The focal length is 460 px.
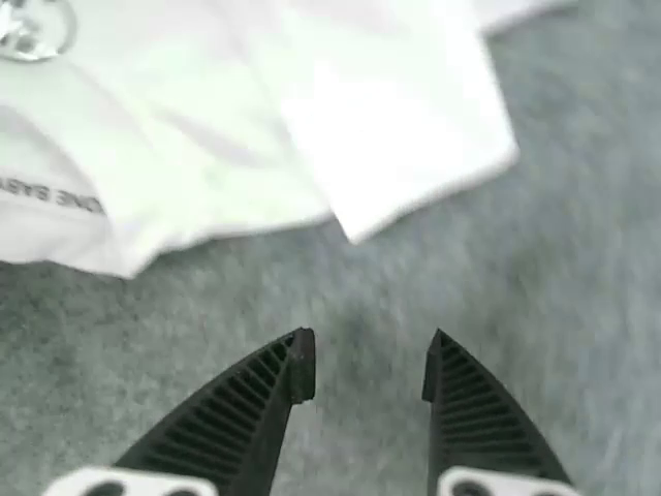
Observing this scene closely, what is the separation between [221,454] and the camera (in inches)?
3.26

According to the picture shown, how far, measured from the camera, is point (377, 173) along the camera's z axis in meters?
0.140

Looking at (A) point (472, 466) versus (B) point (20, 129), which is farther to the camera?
(B) point (20, 129)

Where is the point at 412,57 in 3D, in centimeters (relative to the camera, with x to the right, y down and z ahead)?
(2.0, -5.4, 13.2)

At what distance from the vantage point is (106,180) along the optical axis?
0.434 ft

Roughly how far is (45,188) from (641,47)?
179mm

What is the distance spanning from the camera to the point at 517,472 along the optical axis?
0.076m

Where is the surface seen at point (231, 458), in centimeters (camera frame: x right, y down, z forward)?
(-1.9, 3.7, 8.2)

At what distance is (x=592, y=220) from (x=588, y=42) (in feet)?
0.182

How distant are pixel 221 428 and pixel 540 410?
0.138 m

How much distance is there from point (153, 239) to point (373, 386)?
9.1 centimetres

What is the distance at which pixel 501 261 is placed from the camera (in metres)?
0.157

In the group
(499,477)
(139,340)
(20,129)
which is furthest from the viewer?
(139,340)

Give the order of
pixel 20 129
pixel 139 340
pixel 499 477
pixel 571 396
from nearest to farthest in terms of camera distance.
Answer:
1. pixel 499 477
2. pixel 20 129
3. pixel 139 340
4. pixel 571 396

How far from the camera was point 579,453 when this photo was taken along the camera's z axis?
0.190 m

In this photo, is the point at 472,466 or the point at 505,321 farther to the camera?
the point at 505,321

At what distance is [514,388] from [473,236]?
0.064 metres

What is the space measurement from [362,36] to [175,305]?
0.099 m

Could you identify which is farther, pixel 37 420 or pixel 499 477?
pixel 37 420

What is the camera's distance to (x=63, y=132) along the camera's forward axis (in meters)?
0.128

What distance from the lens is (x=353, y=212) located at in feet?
0.468

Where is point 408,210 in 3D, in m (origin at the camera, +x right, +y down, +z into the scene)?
(0.022, -0.012, 0.147)

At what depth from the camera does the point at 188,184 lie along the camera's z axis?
0.449 feet
